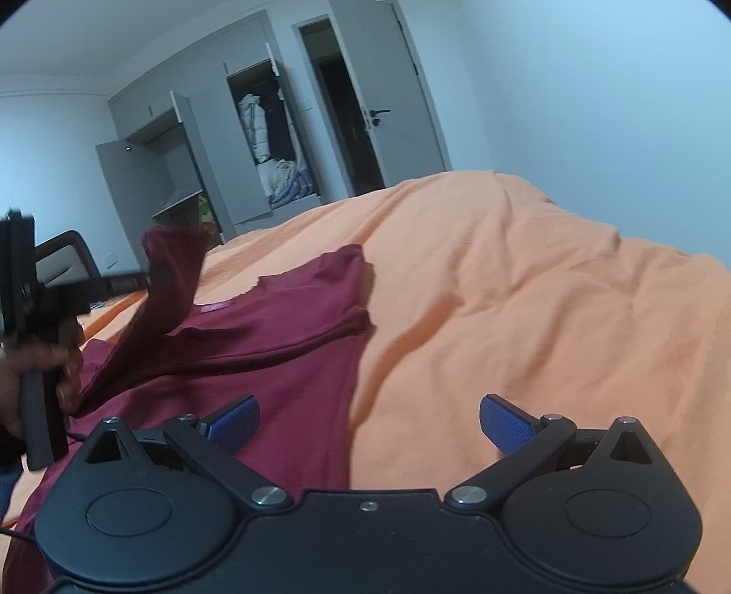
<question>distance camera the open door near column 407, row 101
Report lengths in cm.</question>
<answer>227.6 cm.</answer>
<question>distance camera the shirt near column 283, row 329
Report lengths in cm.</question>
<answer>34.0 cm.</answer>
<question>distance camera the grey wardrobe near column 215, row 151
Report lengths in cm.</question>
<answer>253.6 cm.</answer>
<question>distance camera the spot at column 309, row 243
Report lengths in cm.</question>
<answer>60.6 cm.</answer>
